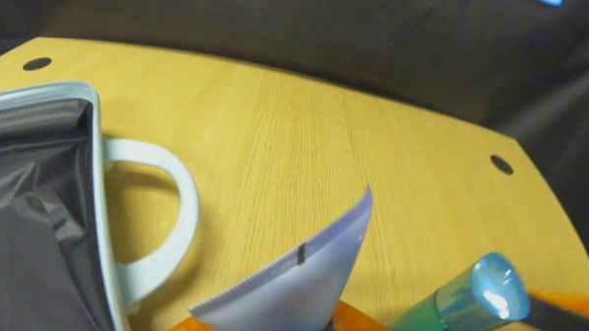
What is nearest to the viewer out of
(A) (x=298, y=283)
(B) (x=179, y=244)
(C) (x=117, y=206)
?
(A) (x=298, y=283)

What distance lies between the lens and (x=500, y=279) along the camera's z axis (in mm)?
100

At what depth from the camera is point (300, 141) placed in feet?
1.267

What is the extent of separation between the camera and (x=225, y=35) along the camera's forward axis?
1.562 feet

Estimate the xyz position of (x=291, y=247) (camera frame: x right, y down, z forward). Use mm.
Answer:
(-3, 80, 263)

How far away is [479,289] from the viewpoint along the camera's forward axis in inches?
3.87

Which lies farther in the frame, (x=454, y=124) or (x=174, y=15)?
(x=454, y=124)

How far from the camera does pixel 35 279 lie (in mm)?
159

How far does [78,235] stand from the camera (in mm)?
202

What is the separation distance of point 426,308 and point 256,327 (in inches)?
3.57

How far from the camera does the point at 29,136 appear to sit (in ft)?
0.775

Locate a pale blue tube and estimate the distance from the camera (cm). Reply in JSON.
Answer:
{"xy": [294, 290], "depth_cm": 7.9}

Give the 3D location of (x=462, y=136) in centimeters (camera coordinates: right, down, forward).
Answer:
(30.8, -6.1, 52.2)

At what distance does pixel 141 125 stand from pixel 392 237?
31.1 cm

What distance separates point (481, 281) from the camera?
3.96 inches

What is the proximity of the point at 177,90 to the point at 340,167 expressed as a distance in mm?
255

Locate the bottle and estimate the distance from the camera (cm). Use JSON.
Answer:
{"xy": [458, 309], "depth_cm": 10.4}

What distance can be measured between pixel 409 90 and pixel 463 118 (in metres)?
0.143

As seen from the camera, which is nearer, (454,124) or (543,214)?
(543,214)
